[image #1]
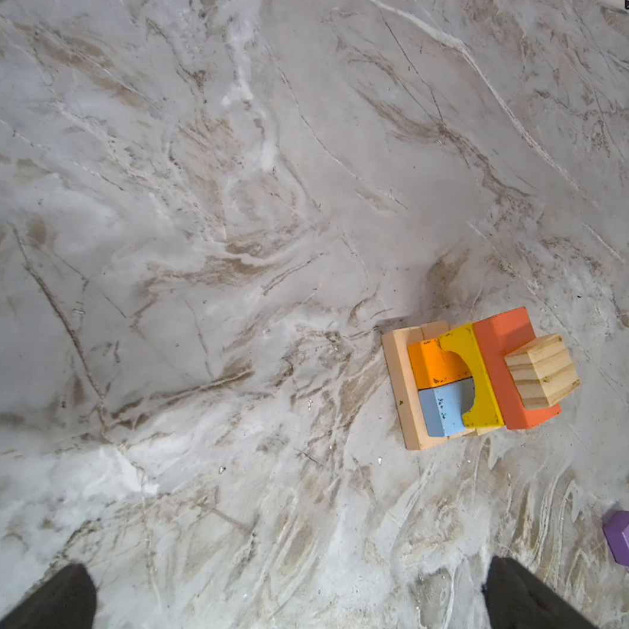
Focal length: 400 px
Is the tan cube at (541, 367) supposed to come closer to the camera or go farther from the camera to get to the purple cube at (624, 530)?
Farther
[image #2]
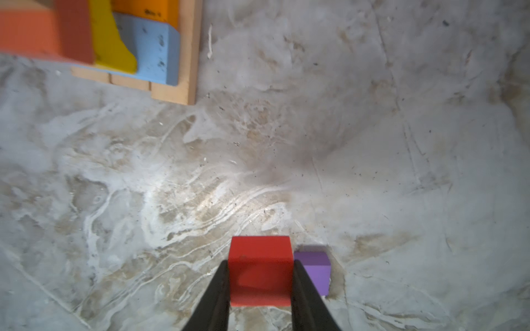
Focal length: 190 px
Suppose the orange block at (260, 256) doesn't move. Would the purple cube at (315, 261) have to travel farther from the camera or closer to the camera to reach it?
Closer
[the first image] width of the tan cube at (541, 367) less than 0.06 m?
Yes
